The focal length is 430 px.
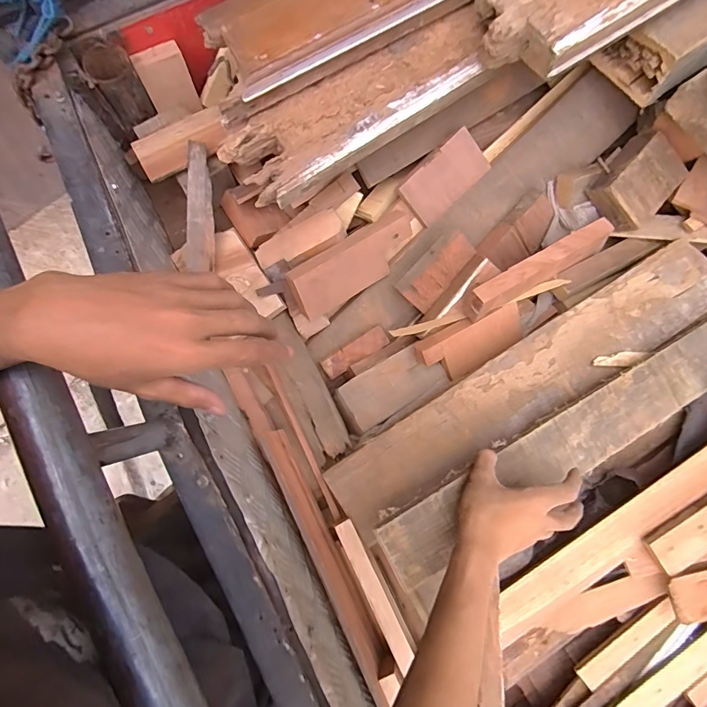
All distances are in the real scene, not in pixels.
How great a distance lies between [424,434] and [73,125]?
0.57 metres

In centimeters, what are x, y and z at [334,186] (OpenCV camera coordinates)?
(-2.7, -24.6, 62.9)

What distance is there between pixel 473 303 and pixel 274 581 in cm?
41.0

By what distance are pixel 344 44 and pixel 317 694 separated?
70.5 centimetres

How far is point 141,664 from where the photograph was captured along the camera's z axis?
0.929 feet

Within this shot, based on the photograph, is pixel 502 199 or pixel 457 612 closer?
pixel 457 612

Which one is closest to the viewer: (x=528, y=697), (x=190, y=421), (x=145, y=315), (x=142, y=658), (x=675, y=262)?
(x=145, y=315)

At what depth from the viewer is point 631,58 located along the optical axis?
0.56 meters

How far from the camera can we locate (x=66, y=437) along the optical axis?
0.31 m

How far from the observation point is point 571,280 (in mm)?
642

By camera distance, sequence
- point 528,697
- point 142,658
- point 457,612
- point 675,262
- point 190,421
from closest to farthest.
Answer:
point 142,658 < point 457,612 < point 190,421 < point 528,697 < point 675,262

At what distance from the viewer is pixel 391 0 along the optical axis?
0.50 metres

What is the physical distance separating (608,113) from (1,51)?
79.7 cm

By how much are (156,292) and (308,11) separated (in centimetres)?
42.7

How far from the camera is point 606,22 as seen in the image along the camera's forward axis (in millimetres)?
467

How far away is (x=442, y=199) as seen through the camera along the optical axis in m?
0.65

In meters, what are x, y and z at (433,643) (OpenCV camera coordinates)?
(0.067, 0.244, 0.359)

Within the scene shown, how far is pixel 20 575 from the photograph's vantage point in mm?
299

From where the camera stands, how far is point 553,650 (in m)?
0.52

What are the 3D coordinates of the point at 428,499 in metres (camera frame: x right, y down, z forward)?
(0.082, 0.160, 0.468)

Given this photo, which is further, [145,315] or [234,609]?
[234,609]

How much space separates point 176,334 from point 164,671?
230 mm

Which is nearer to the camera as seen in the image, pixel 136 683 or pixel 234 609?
pixel 136 683
